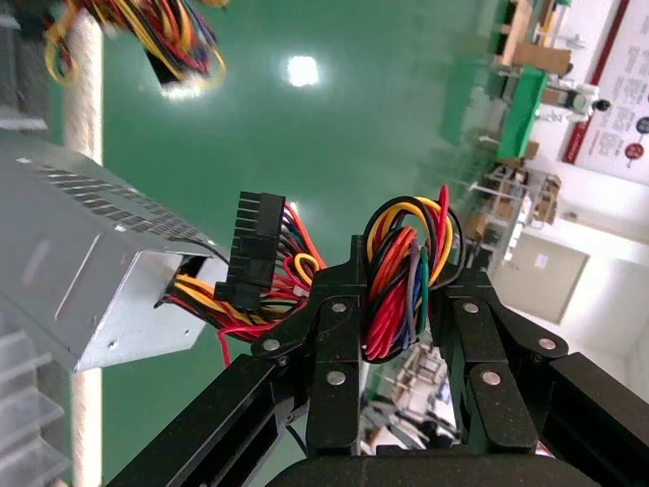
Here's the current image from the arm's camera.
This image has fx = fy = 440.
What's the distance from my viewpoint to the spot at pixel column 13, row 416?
49.1 cm

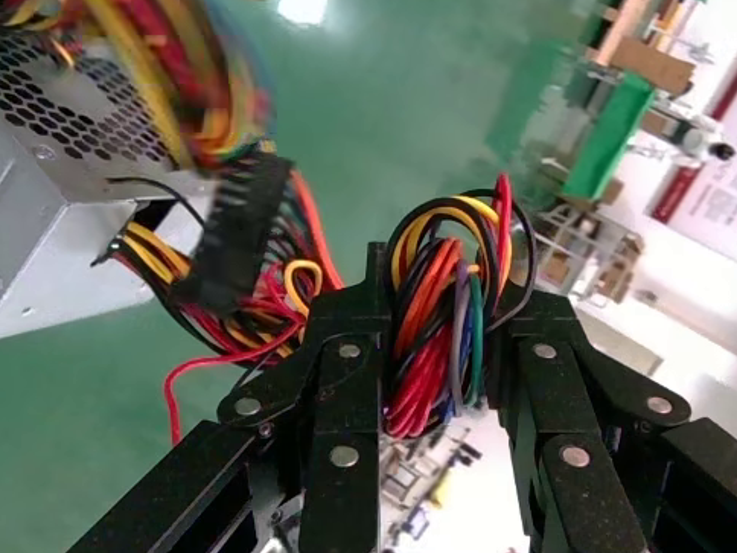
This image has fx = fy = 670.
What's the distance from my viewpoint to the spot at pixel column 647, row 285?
1094.0 cm

